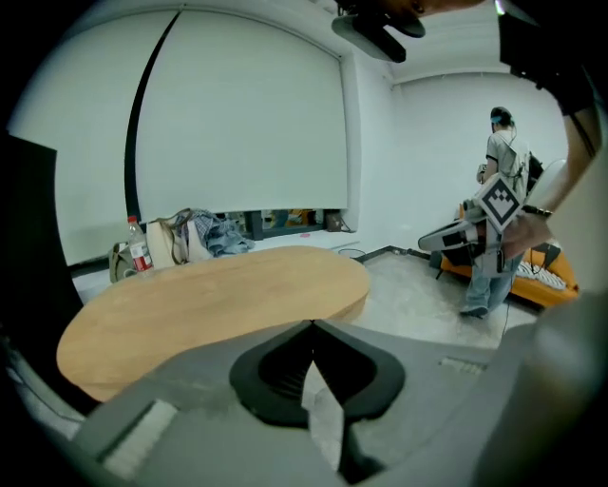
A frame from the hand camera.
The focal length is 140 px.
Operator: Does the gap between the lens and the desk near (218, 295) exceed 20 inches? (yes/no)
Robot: no
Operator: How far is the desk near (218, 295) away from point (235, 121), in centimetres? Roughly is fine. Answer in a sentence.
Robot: The desk near (218, 295) and point (235, 121) are 105 centimetres apart.
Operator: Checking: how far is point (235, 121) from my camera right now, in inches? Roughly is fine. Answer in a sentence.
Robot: In this image, the depth of point (235, 121) is roughly 28 inches.
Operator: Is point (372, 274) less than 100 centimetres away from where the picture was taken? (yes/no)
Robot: no
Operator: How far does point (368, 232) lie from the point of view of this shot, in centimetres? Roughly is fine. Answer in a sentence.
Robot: Point (368, 232) has a depth from the camera of 150 centimetres.
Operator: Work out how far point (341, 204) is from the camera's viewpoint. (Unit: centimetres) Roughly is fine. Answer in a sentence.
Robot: The range from the camera to point (341, 204) is 135 centimetres.
